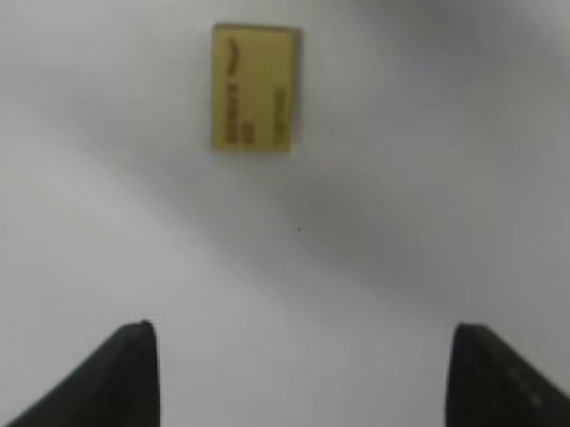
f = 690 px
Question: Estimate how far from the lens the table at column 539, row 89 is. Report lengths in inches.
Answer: The table at column 539, row 89 sits about 7.4 inches away.

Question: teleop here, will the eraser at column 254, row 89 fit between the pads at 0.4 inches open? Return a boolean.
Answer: False

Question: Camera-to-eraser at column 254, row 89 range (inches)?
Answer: Its depth is about 6.9 inches.

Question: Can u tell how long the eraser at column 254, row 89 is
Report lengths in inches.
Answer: 1.3 inches or so.

